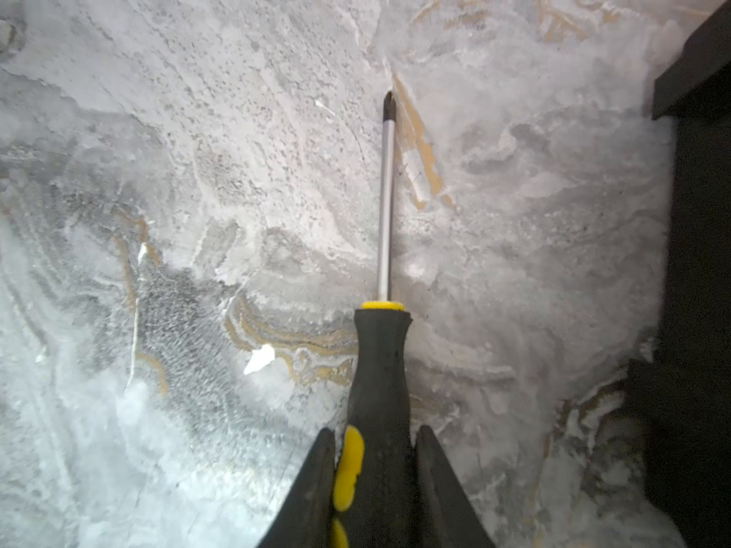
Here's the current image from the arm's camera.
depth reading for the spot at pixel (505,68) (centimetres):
11
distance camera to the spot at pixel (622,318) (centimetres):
10
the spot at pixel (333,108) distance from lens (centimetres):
12
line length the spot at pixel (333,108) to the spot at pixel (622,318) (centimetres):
13
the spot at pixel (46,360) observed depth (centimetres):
13
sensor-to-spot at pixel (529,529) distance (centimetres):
10
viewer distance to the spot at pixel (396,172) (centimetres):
12
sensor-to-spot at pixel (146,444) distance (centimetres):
12
